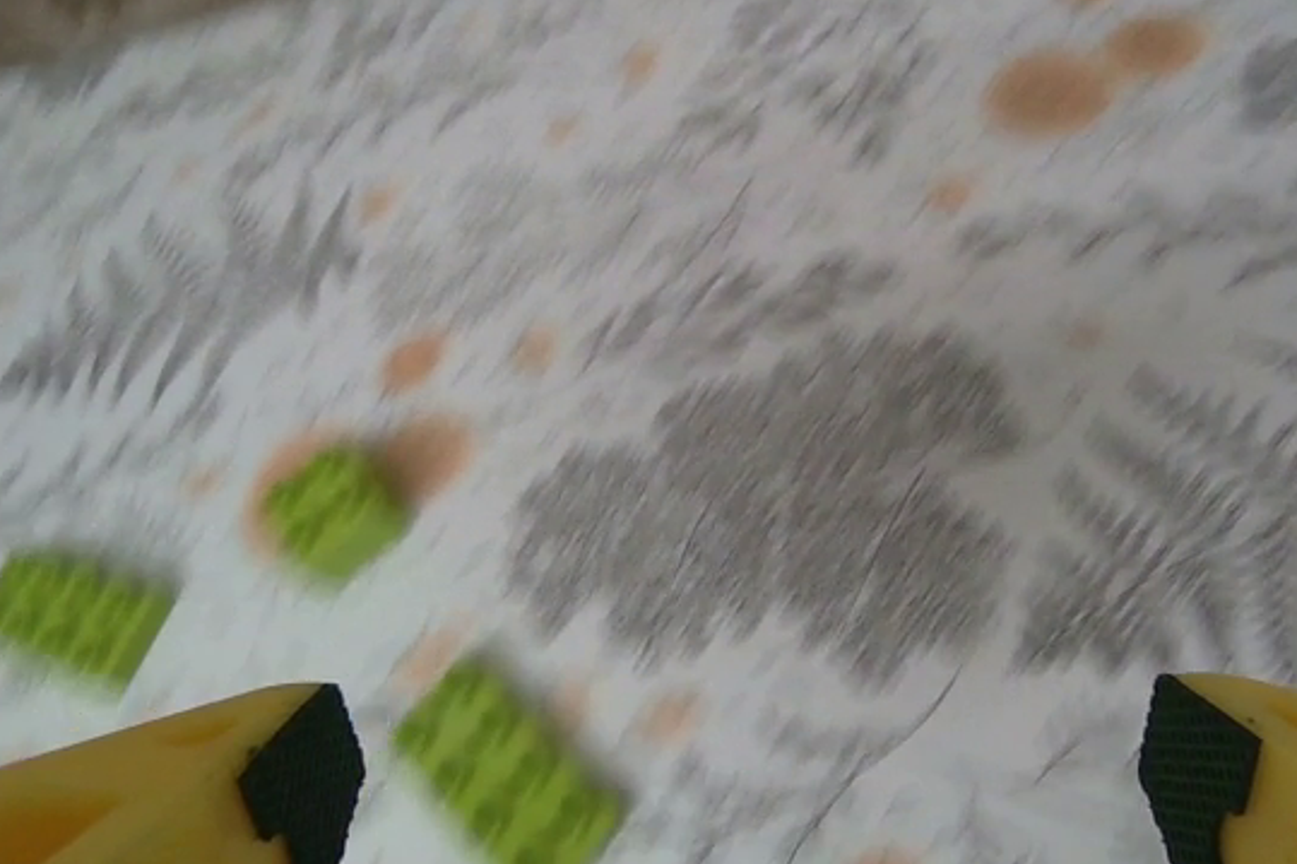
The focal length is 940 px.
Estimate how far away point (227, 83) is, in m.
0.431
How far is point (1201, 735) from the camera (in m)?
0.084
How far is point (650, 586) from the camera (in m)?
0.267
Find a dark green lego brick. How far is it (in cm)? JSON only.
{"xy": [523, 793], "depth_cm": 24.1}
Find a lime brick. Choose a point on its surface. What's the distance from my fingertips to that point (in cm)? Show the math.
Where the fingertips would meet: pixel (752, 723), depth ≈ 9.3 cm
Lime brick: pixel (335, 516), depth ≈ 27.6 cm
Forward = object depth - fingertip depth = 27.6 - 9.3 = 18.3 cm
Right of the fingertips ≈ -12.1 cm
Down from the fingertips ≈ 0.9 cm
Total distance = sqrt(forward^2 + right^2 + down^2) = sqrt(18.3^2 + (-12.1)^2 + 0.9^2) = 22.0 cm
